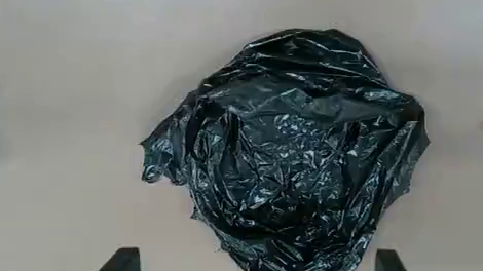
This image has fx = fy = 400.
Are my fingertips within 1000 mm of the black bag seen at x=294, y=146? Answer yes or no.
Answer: Yes
